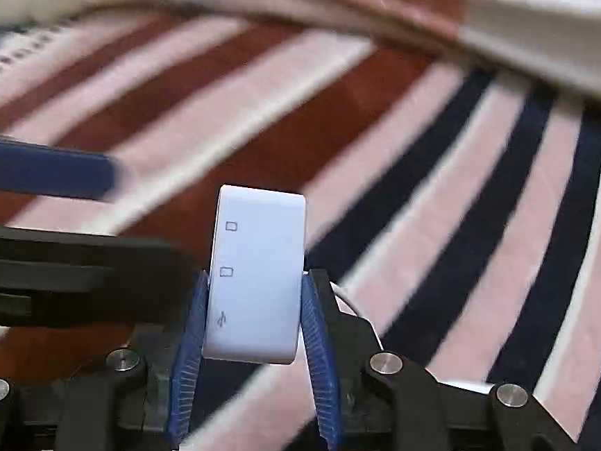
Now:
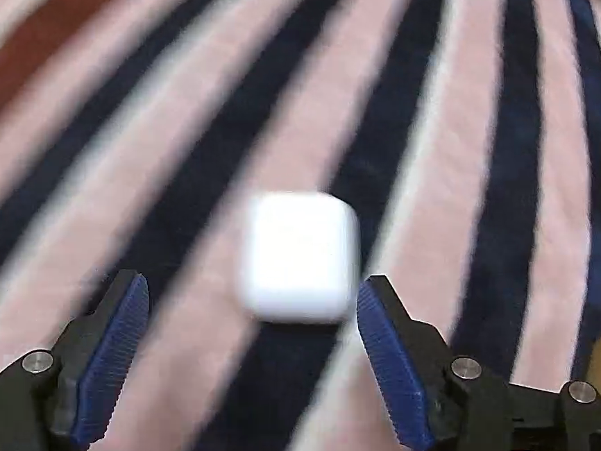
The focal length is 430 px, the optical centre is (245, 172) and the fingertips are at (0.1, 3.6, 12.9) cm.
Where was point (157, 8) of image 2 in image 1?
[358, 180]
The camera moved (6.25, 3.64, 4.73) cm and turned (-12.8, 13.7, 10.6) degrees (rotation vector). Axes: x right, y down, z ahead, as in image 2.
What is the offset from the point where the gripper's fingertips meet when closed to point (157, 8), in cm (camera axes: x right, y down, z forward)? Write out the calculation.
Same point in image 1: (358, 180)
Lens distortion: too large to triangulate
Estimated depth ≈ 26.0 cm
Right of the camera ≈ -5.7 cm
Down from the camera ≈ -10.6 cm
Offset = (right, down, depth) − fingertips = (-5.7, -10.6, 26.0) − (0.1, 3.6, 12.9) = (-5.8, -14.2, 13.1) cm
Between the fingers? no
